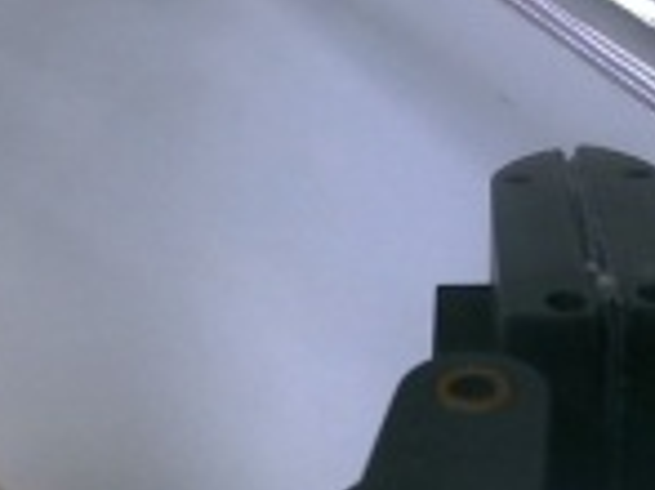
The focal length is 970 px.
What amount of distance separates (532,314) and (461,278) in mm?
125

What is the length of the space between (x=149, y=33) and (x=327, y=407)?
10.9 cm

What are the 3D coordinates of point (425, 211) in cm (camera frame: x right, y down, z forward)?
(2.2, -0.7, 21.0)

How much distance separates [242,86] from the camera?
0.24 metres

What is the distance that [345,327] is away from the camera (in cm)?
21.7

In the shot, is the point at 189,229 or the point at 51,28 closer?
the point at 189,229

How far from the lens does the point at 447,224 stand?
0.677 feet

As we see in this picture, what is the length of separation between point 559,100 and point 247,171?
0.08m

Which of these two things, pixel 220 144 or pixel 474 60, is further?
pixel 220 144

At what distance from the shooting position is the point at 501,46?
0.670ft

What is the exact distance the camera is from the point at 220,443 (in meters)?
0.23

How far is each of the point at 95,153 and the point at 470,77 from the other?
105 millimetres

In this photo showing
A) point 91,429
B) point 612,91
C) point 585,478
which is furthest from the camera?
point 91,429

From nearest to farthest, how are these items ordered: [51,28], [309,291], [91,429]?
1. [309,291]
2. [91,429]
3. [51,28]

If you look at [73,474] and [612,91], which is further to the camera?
[73,474]

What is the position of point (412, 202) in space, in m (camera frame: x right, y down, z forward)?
(0.019, -0.009, 0.212)

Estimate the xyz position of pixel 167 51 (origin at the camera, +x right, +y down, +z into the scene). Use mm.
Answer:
(-40, -50, 253)

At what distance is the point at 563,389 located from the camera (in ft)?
0.26

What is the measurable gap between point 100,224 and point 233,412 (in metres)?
0.06

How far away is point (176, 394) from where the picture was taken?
9.38 inches

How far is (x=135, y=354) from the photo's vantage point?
0.806 feet

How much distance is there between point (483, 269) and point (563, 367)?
0.401 feet

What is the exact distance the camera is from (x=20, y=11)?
284 millimetres
